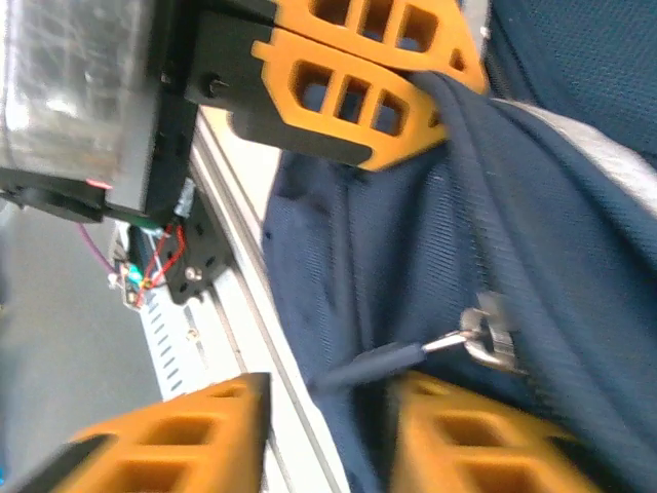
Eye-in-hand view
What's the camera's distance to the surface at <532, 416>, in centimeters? around 7.0 centimeters
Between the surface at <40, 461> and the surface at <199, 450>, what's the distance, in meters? around 0.481 meters
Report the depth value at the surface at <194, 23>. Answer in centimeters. around 7.7 centimeters
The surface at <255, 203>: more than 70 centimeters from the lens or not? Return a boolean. false
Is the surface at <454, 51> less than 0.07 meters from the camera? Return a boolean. false
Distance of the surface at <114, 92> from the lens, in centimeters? around 7.3 centimeters
